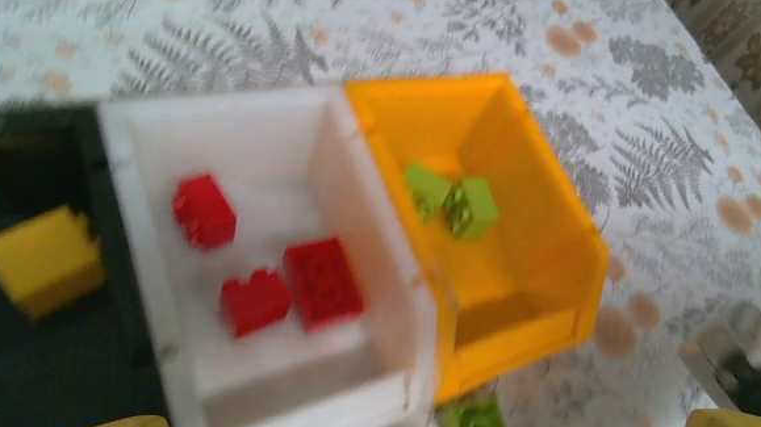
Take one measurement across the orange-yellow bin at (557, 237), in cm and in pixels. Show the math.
True span ≈ 18.1 cm
Edge pixels: (448, 77), (532, 361)
Span in the image = √((532 − 448)² + (361 − 77)²) = 296 px
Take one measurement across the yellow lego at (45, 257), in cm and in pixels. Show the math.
True span ≈ 4.4 cm
Edge pixels: (27, 221), (68, 303)
Span in the image = √((68 − 27)² + (303 − 221)²) = 92 px
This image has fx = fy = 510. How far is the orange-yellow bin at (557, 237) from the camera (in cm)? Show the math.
Distance from the camera = focal length × true span / span in the image = 510 × 18.1 / 296 = 31.2 cm
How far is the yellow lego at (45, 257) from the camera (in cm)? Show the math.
Distance from the camera = focal length × true span / span in the image = 510 × 4.4 / 92 = 24.4 cm
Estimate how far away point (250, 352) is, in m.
0.281
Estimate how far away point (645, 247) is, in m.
0.426
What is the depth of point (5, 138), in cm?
21.8
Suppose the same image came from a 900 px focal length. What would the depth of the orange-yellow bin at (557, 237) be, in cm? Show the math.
Distance from the camera = focal length × true span / span in the image = 900 × 18.1 / 296 = 55.0 cm
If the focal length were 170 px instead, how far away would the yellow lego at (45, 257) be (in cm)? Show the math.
Distance from the camera = focal length × true span / span in the image = 170 × 4.4 / 92 = 8.1 cm
